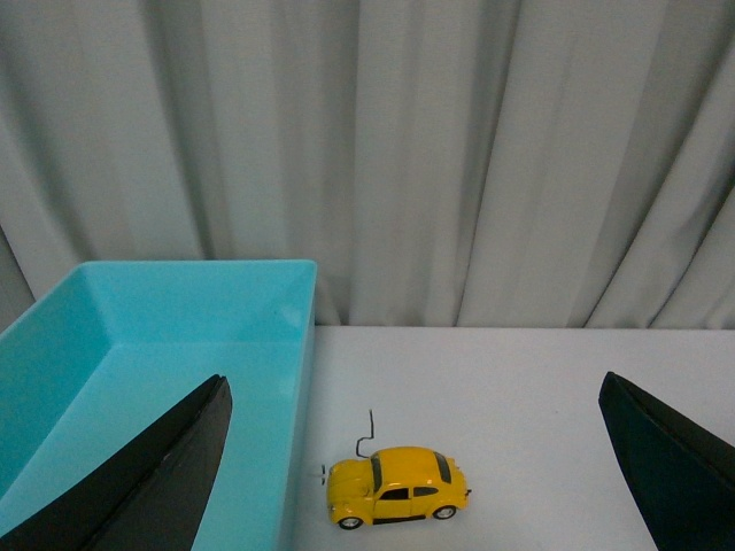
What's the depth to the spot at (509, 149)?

16.4 inches.

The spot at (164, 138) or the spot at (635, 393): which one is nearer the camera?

The spot at (635, 393).

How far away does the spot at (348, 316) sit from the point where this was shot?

21.5 inches.

